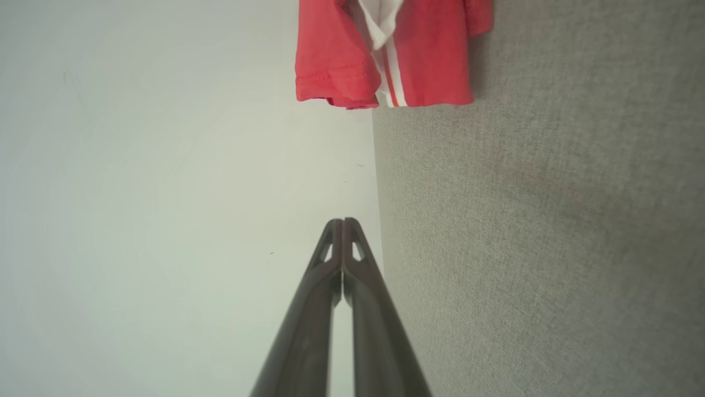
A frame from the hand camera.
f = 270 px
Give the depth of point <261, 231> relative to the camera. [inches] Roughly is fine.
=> 22 in
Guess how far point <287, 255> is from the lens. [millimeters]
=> 576 mm
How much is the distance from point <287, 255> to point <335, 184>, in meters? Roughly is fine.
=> 0.18 m
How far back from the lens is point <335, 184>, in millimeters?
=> 543 mm
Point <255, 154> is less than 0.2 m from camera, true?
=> no
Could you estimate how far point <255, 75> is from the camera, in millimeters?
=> 454 mm
